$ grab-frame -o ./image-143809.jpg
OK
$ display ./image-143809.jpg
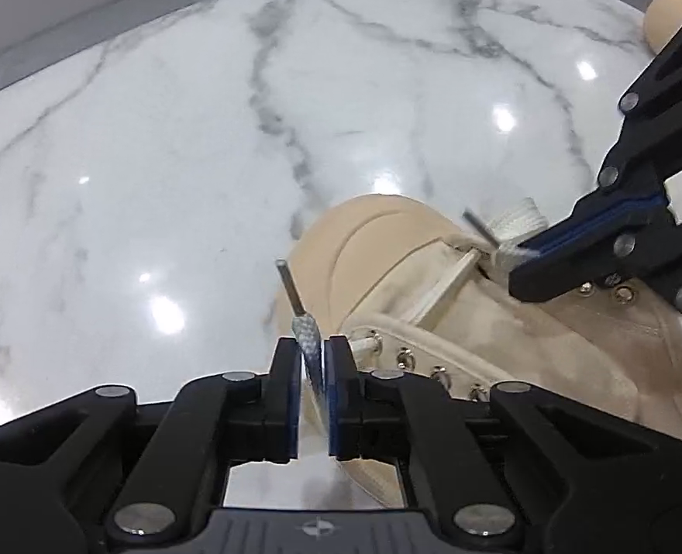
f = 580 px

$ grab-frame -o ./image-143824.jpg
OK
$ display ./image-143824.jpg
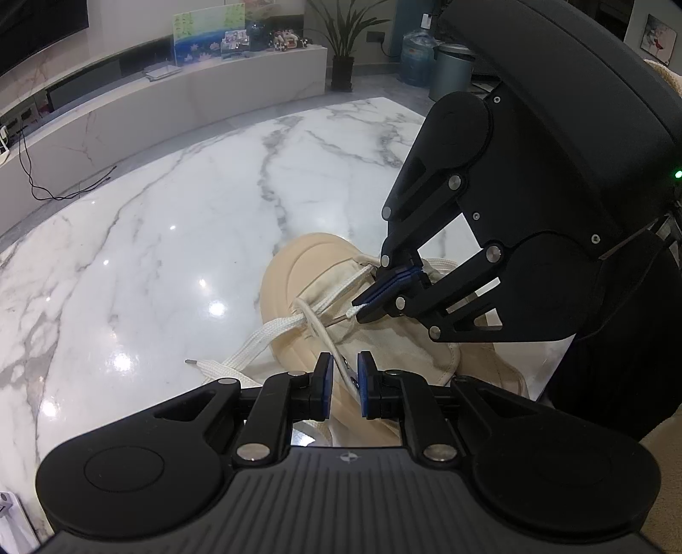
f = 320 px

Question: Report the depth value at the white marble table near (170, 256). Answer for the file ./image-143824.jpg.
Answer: approx. 30.4 centimeters

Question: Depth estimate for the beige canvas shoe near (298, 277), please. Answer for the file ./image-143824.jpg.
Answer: approx. 22.9 centimeters

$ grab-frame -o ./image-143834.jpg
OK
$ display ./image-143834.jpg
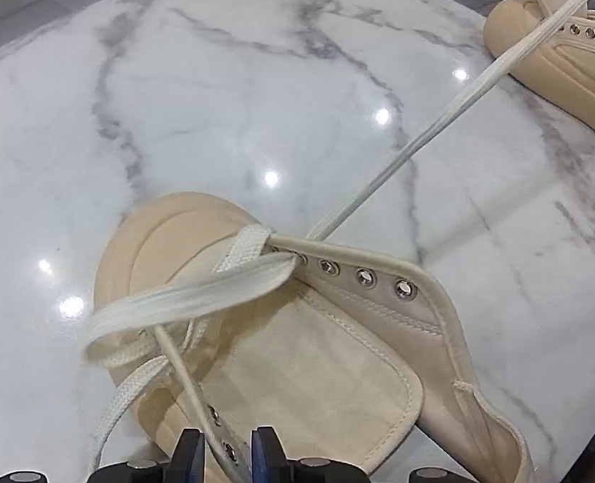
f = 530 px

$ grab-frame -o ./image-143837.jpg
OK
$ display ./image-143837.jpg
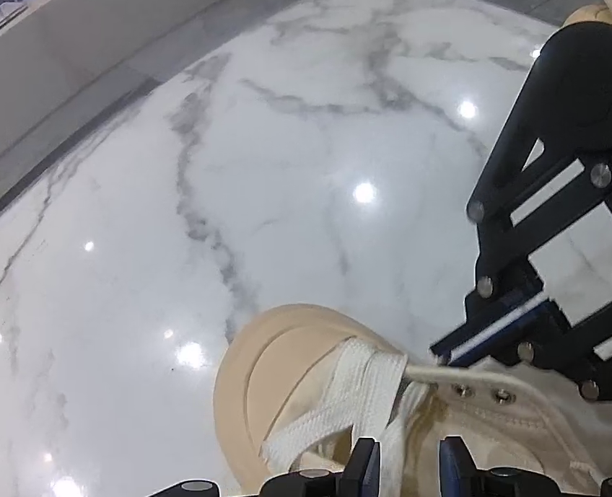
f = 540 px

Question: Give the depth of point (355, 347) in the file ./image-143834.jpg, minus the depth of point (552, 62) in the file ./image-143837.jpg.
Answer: 7.3 centimeters

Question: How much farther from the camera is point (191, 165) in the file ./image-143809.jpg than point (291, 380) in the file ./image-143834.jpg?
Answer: 15.2 centimeters

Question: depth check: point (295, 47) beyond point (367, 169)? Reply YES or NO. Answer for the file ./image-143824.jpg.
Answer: YES

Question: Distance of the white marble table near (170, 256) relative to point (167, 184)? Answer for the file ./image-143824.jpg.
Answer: approx. 14.6 centimeters

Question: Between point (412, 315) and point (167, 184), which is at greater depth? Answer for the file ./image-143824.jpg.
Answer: point (167, 184)

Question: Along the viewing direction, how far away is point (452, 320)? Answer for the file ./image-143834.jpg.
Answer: approx. 19.0 centimeters

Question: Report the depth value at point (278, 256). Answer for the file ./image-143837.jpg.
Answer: approx. 36.1 centimeters

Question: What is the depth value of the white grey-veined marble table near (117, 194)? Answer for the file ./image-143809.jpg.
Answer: approx. 34.8 centimeters

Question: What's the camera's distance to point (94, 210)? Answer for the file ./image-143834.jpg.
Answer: approx. 32.2 centimeters

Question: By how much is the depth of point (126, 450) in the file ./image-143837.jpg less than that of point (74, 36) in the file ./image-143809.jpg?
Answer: 94.7 centimeters

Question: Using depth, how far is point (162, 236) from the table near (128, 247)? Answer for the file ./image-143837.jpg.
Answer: approx. 3.0 centimeters

